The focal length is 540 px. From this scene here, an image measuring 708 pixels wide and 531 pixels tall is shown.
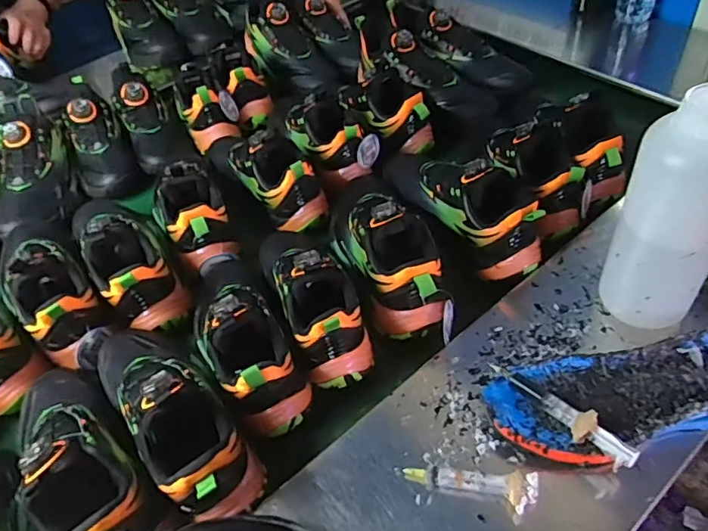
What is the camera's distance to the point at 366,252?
23.84 inches

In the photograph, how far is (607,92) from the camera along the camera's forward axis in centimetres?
89.4

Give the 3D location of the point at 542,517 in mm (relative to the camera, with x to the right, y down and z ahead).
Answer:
(171, 228, 485)

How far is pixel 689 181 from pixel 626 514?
29.6 cm

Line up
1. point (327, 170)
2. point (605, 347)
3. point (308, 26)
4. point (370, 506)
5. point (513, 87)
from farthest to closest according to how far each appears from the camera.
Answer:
point (308, 26) → point (513, 87) → point (327, 170) → point (605, 347) → point (370, 506)

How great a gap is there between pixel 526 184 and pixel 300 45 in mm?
571

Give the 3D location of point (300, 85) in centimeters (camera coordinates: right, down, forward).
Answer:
(-10.0, -34.1, 103.5)

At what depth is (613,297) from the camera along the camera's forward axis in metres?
0.57

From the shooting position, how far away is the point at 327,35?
1046 mm

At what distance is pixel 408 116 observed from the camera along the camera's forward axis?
0.79 m

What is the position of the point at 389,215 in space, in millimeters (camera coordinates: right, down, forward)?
(40, -56, 604)

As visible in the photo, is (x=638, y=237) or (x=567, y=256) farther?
(x=567, y=256)

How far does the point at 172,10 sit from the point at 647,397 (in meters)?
1.10

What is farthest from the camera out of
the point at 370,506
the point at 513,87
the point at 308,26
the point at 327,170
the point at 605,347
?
the point at 308,26

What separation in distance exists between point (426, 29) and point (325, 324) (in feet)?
2.10

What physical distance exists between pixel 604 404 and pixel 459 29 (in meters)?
0.69

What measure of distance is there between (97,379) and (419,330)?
35.5 cm

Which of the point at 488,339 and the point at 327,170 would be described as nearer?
the point at 488,339

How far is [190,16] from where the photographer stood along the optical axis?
109.3 cm

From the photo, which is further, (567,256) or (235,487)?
(567,256)

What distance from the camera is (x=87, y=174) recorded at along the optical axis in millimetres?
888

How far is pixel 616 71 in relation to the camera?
1072 mm

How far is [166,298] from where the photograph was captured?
26.55 inches
